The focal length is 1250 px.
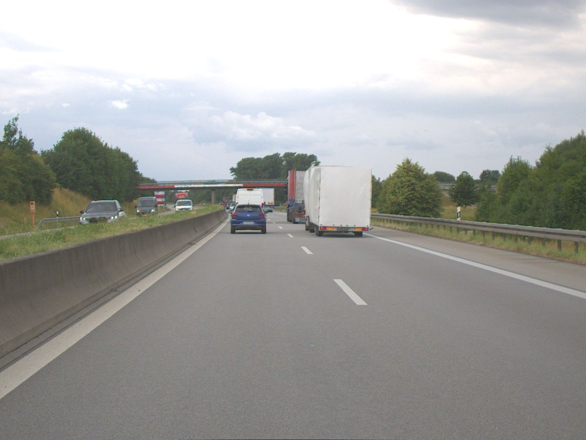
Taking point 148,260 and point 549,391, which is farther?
point 148,260

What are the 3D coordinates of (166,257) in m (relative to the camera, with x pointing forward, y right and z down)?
(29.87, -3.02, 0.88)

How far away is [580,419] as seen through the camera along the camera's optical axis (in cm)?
878

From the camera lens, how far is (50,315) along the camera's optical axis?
14.4 m

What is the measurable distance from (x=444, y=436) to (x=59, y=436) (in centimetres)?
247

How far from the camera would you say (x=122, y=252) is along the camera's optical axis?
22.6 meters

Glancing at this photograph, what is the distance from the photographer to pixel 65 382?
10327mm

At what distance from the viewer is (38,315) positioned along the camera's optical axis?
13.9 metres

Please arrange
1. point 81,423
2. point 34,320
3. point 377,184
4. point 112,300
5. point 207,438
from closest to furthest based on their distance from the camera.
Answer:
point 207,438
point 81,423
point 34,320
point 112,300
point 377,184

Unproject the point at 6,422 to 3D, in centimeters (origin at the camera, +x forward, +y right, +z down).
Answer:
(845, -194, 136)

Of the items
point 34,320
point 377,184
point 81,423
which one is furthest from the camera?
point 377,184

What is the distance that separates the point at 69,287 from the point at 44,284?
1691 millimetres

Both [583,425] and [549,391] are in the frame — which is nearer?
[583,425]

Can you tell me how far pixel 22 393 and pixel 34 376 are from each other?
3.28 ft

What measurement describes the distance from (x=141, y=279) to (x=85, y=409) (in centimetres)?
1454

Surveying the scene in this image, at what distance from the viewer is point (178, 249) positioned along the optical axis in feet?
111

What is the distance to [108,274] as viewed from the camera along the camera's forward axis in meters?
20.3

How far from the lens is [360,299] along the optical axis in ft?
62.6

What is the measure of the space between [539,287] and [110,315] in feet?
28.6

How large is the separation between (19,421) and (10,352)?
3397mm

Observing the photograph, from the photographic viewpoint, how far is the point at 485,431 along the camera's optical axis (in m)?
8.27

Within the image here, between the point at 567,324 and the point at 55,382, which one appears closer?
the point at 55,382

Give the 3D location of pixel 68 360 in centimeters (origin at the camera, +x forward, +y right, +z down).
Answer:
(1167, -209, 130)
